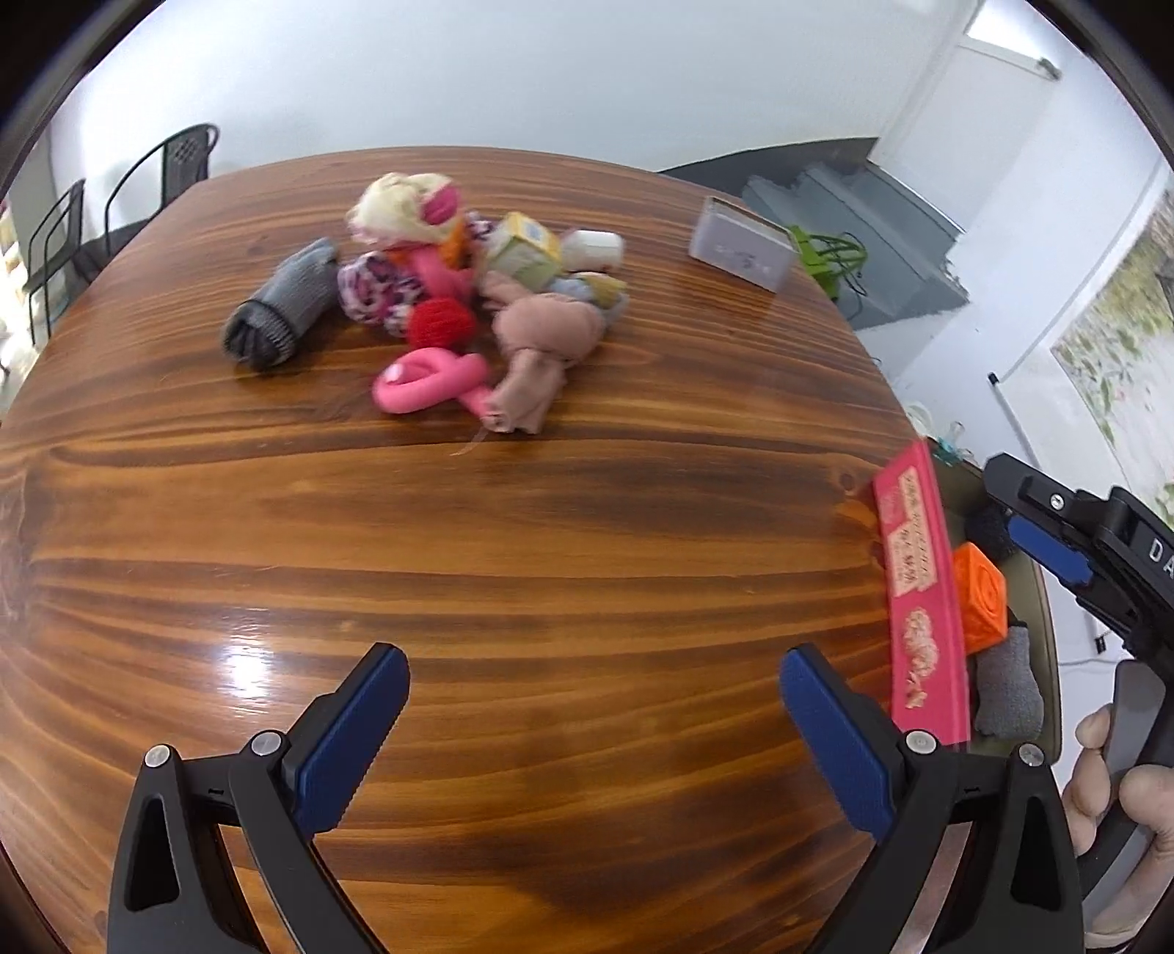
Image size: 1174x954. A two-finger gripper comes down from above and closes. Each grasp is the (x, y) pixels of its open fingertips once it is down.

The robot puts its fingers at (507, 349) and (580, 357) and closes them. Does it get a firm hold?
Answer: No

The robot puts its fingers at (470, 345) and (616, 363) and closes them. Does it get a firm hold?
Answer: Yes

